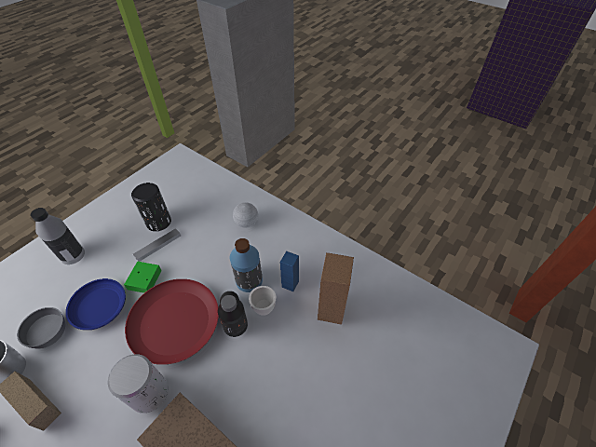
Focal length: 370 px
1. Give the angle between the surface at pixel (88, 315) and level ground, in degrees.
0 deg.
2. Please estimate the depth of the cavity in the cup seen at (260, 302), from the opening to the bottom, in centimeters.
4.1 cm.
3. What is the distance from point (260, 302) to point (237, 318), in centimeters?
11.2 cm.
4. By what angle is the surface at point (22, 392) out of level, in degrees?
0 deg.
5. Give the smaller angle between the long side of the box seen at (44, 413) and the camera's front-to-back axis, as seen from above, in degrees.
55 deg.
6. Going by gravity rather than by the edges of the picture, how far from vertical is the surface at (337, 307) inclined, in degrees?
0 deg.
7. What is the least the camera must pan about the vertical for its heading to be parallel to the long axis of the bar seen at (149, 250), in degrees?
47 deg.
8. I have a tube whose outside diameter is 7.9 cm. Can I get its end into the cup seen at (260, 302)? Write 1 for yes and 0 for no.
0
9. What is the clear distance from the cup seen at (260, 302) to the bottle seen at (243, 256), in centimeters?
1.8 cm.
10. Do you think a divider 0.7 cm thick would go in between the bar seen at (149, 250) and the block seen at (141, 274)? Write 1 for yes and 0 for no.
1
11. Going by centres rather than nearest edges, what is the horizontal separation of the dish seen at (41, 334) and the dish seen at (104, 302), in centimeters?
11.1 cm.
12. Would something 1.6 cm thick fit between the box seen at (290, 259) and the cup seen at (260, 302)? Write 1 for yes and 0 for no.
1
